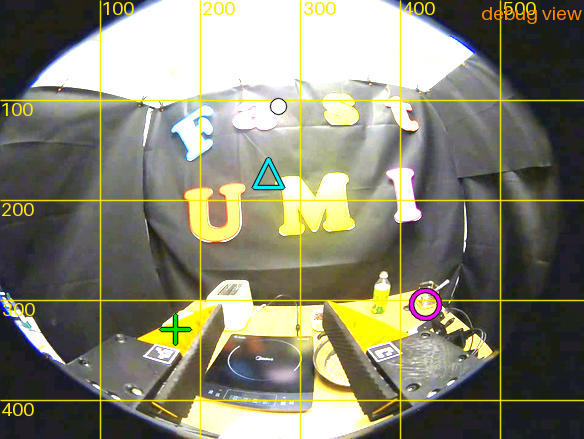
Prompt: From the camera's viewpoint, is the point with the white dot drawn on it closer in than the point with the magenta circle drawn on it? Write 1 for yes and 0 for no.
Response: 0

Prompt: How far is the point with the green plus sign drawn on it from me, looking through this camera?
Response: Measured from the camera, the point with the green plus sign drawn on it is 0.087 metres away.

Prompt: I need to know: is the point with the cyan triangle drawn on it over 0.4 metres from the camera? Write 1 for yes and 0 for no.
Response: 1

